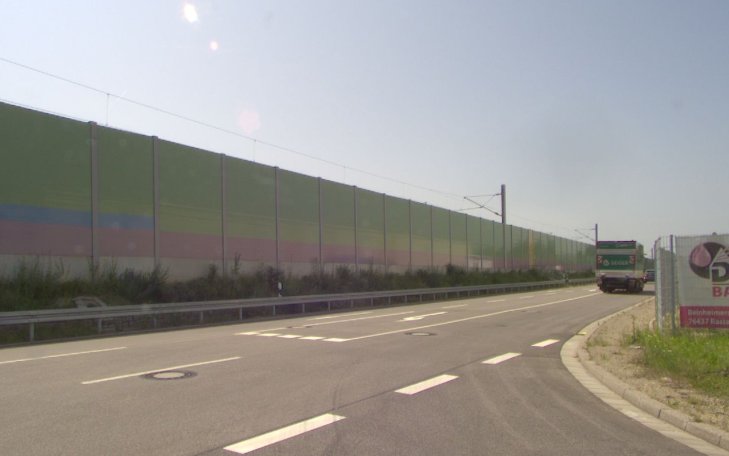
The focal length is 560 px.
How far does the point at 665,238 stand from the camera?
1195cm

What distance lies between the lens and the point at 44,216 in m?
17.8

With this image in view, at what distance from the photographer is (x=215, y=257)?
24.2 metres

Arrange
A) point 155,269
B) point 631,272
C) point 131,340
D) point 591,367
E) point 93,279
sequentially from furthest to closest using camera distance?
point 631,272 > point 155,269 > point 93,279 > point 131,340 > point 591,367

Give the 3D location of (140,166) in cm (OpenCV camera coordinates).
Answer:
(-860, -227, 2123)

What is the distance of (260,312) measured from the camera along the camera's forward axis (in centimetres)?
2296

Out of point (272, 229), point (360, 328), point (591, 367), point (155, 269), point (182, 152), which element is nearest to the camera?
point (591, 367)

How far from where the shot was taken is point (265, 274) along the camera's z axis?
26607mm

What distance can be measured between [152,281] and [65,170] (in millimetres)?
4702

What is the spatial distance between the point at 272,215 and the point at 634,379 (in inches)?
850

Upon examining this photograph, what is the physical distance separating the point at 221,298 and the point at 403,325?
29.9ft

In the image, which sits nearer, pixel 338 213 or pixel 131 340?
pixel 131 340

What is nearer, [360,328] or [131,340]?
[131,340]

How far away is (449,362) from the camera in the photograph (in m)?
9.81

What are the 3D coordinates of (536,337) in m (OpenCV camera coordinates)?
(4.30, 2.65, 14.38)

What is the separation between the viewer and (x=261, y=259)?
2685 cm

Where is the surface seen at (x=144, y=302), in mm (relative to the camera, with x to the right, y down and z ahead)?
(-8002, 2571, 19758)

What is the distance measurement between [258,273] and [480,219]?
32111 mm

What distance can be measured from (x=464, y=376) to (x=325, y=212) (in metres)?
23.7

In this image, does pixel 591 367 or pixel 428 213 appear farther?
pixel 428 213

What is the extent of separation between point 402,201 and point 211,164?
18376 mm

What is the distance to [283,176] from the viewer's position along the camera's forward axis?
2875cm

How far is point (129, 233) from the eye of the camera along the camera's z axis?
2054cm
